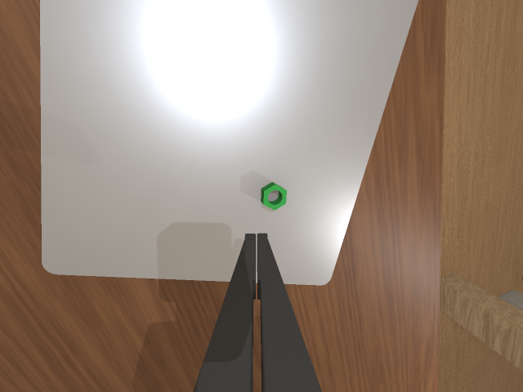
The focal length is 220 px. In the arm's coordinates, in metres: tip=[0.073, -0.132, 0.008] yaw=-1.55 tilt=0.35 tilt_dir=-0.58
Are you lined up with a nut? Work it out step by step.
Nut: pixel (279, 198)
Going straight down, the gripper lands at: (243, 214)
Error right in the picture ≈ 0.030 m
Error up in the picture ≈ 0.013 m
Picture right, in the arm's axes = (cos(yaw), sin(yaw)) = (cos(-1.55), sin(-1.55)) = (0.021, -1.000)
Picture up, in the arm's axes = (-sin(yaw), cos(yaw)) = (1.000, 0.021)
Move = error right * picture right + error up * picture up = 0.030 * (0.021, -1.000) + 0.013 * (1.000, 0.021) = (0.014, -0.030) m
Target = tip + move = (0.073, -0.132) + (0.014, -0.030) = (0.087, -0.162) m
Distance to move = sqrt(0.014^2 + (-0.030)^2) = 0.033 m
Lined up (within 0.02 m)? 0.033 >= 0.02, so no
